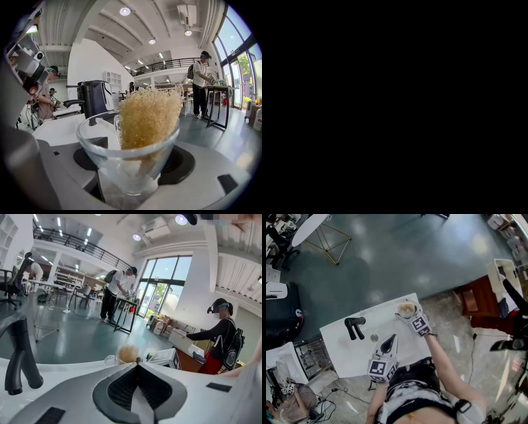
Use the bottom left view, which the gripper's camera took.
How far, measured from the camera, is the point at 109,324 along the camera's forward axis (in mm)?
2034

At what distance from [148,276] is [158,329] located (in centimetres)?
403.7

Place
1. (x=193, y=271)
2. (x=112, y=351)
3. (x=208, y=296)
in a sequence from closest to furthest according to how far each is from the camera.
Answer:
1. (x=112, y=351)
2. (x=208, y=296)
3. (x=193, y=271)

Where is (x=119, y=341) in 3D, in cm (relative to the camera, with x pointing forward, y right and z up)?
(142.5, -21.5, -41.4)

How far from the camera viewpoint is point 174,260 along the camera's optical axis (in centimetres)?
375.8

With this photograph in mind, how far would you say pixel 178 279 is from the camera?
11.568ft

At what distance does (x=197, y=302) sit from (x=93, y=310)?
403.6cm

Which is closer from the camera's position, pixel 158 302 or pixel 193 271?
pixel 193 271

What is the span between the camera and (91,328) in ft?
4.96

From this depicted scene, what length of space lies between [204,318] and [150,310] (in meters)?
2.91

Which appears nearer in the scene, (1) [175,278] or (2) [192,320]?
(2) [192,320]

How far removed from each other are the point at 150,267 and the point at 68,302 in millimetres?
5430

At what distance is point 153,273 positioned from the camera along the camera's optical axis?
480.9cm

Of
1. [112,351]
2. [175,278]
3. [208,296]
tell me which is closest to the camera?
[112,351]

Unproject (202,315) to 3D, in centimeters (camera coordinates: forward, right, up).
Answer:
(238.9, 275.4, 18.8)

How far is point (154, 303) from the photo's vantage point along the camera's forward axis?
4497 millimetres

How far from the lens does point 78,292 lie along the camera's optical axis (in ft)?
6.89

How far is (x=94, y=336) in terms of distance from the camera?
50.83 inches

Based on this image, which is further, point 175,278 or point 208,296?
point 175,278

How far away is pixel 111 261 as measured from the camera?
5.08 meters

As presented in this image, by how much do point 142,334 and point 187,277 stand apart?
3341 millimetres

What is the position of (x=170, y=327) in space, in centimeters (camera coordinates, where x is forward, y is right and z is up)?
(284.9, 154.3, -32.0)

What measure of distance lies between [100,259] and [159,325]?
5.46m
